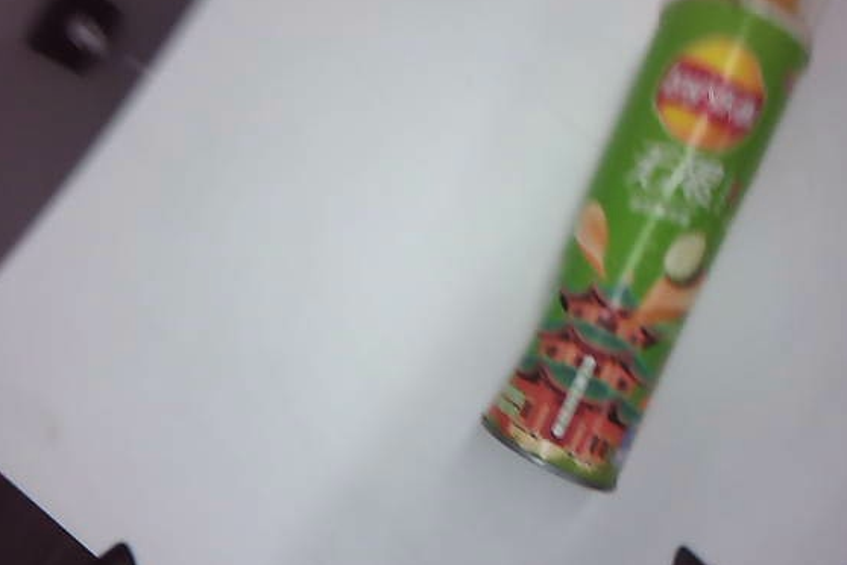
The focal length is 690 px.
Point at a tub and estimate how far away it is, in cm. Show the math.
Position in the image: (650, 233)
Endpoints: (598, 163), (729, 222)
Apparent size = sqrt((729 - 598)^2 + (222 - 163)^2) = 144 px
Real size: about 6.1 cm
Depth = focal length * real size / apparent size = 690 * 6.1 / 144 = 29.2 cm
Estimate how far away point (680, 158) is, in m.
0.281
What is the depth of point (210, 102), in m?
0.393
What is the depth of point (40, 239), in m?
0.407
